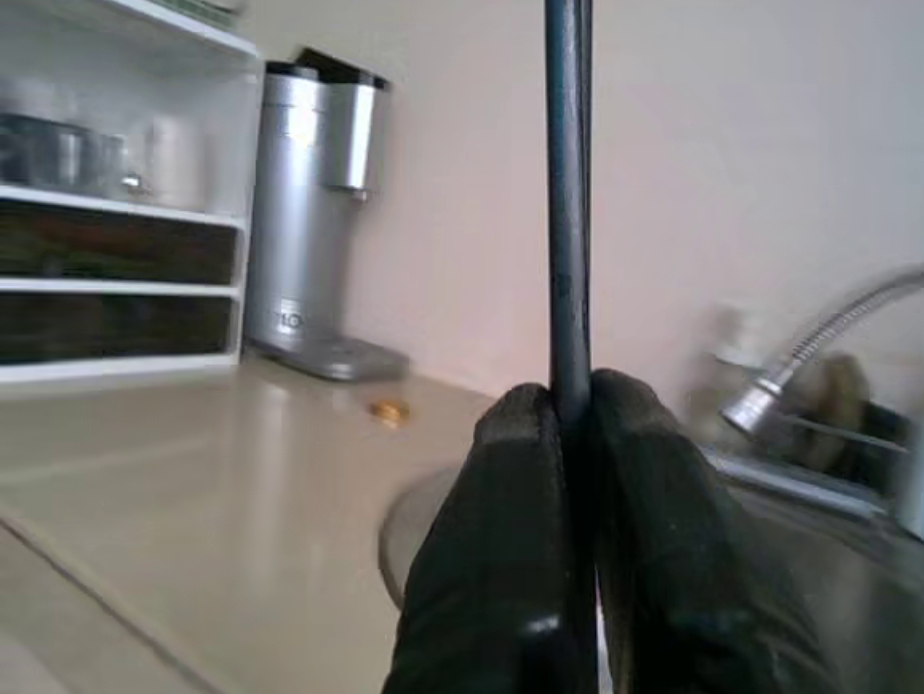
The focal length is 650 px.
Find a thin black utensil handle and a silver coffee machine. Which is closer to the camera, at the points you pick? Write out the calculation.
Thin black utensil handle: pixel (563, 171), depth ≈ 9.0 cm
Silver coffee machine: pixel (312, 221), depth ≈ 83.8 cm
Comparison: 9.0 < 83.8
Answer: thin black utensil handle
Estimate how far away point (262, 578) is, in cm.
34.9
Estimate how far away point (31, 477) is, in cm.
42.1
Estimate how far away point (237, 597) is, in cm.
32.7
